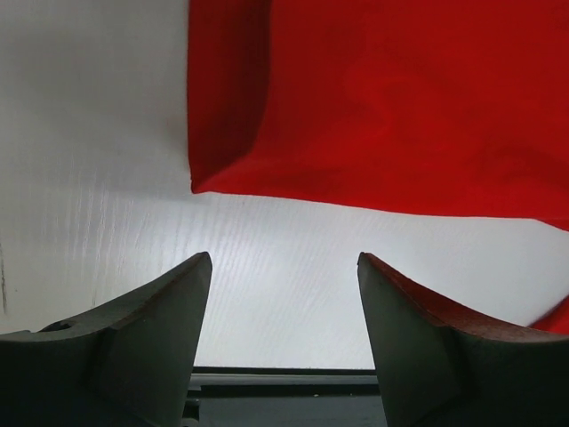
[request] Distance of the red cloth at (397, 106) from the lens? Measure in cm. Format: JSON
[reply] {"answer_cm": 15.3}
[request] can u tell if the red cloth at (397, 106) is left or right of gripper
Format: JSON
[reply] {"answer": "right"}
